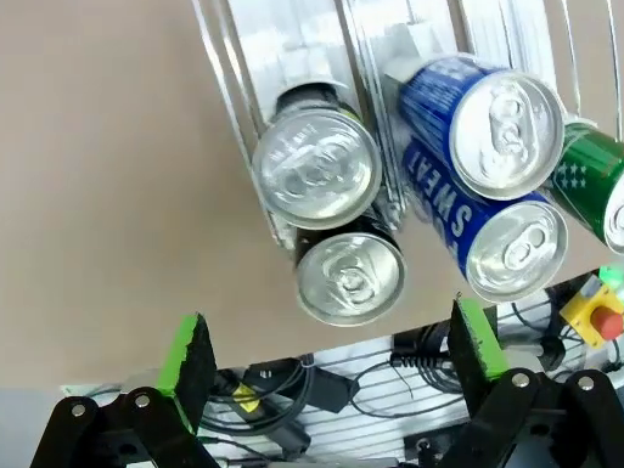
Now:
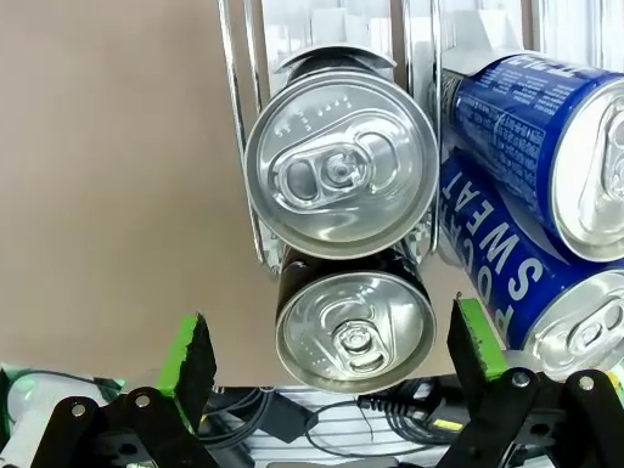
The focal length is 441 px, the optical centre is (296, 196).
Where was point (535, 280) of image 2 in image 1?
[468, 220]
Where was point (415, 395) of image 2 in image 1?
[440, 349]
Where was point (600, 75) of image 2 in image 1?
[476, 76]
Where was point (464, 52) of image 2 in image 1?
[401, 61]
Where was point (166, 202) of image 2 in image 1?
[196, 216]
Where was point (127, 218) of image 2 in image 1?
[167, 235]
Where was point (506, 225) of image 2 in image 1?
[448, 185]
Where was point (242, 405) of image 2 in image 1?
[289, 384]
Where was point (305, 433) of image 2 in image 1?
[350, 401]
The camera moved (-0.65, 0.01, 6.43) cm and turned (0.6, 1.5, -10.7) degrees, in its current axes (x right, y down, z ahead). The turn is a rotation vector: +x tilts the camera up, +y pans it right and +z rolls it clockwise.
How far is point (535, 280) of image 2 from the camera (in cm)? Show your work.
Same point in image 1: (468, 220)
Lens distortion: too large to triangulate
Estimated depth: about 12.1 cm
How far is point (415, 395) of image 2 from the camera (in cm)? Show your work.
Same point in image 1: (440, 349)
Lens distortion: too large to triangulate
Estimated depth: about 47.5 cm
